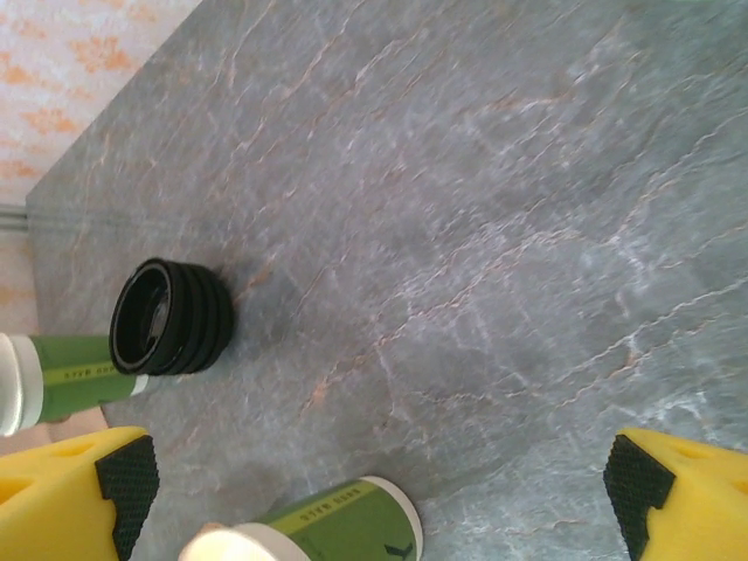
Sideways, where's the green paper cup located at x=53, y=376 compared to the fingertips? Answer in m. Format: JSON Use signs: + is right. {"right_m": -0.274}
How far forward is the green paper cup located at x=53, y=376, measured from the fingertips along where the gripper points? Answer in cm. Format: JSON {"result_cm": 23.7}
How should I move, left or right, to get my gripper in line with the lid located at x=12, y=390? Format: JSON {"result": "left"}
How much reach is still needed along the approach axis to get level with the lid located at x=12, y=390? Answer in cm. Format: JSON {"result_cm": 21.2}
